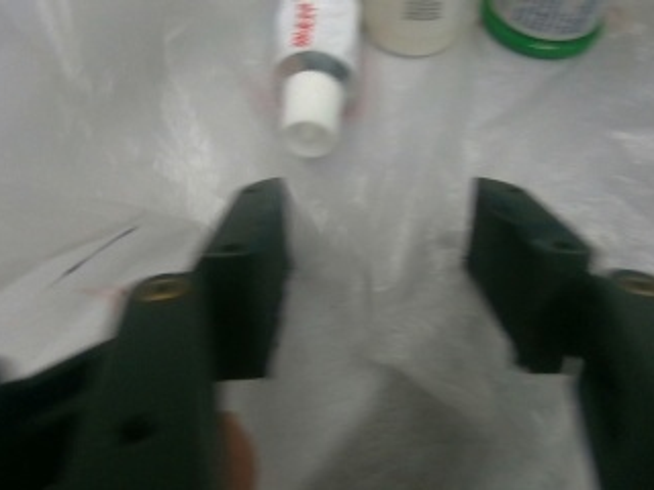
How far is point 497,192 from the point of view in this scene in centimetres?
9.2

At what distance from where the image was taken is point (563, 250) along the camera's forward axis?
0.239 feet

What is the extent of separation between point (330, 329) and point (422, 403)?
2.5cm

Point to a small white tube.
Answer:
(317,62)

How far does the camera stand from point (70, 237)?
108 millimetres

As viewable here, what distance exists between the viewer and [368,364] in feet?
0.31

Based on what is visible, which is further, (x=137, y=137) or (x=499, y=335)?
(x=137, y=137)

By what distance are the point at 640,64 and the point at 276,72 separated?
0.11m

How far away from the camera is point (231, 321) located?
7.7 centimetres

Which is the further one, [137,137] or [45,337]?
[137,137]

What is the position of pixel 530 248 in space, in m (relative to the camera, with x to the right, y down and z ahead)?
(0.036, 0.001, 0.075)

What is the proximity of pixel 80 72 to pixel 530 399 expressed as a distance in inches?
5.58

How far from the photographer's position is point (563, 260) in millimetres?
71

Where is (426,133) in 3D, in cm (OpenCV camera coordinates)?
(2.7, -3.0, 11.7)

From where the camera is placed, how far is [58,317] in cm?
10.0

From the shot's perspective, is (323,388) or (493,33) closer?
(323,388)

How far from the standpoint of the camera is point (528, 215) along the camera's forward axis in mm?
83

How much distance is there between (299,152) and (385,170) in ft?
0.07
